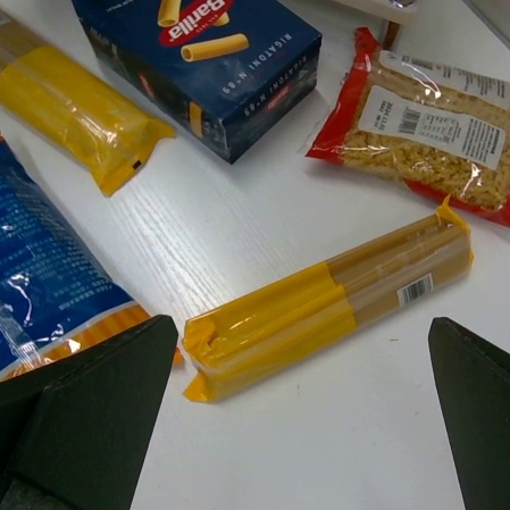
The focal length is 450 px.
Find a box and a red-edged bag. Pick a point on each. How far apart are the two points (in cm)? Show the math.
Box: pixel (225, 65), depth ≈ 40.0 cm
Red-edged bag: pixel (435, 127), depth ≈ 43.2 cm
Offset in the image plane ≈ 20.3 cm
Depth offset = 43.2 − 40.0 = 3.2 cm
Straight-line distance = √(offset in the image plane² + depth offset²) = √(20.3² + 3.2²) = 20.6 cm
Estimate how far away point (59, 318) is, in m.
0.335
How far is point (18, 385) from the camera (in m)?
0.086
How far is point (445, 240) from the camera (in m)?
0.401
